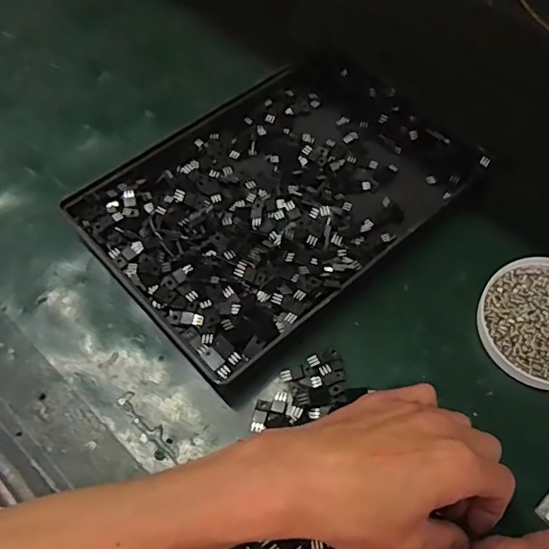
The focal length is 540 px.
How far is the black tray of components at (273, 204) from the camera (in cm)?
42.3
